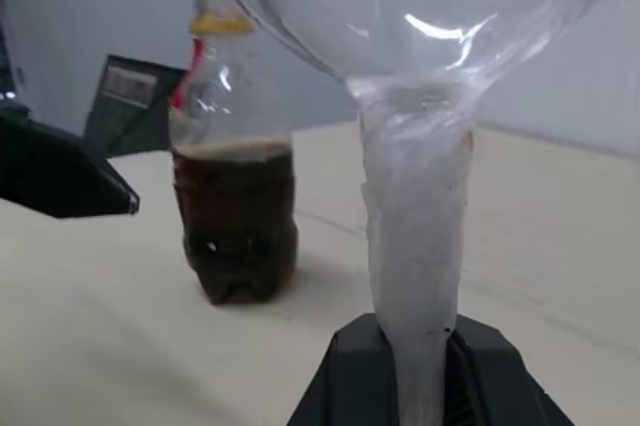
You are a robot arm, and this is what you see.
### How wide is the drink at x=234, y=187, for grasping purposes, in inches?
It's about 2.2 in across.

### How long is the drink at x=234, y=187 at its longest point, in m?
It's about 0.083 m long.

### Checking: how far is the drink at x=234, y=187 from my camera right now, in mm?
Its depth is about 289 mm.

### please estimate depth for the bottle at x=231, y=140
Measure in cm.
About 28.2 cm from the camera.

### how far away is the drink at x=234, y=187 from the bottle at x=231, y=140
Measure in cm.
~2.3 cm

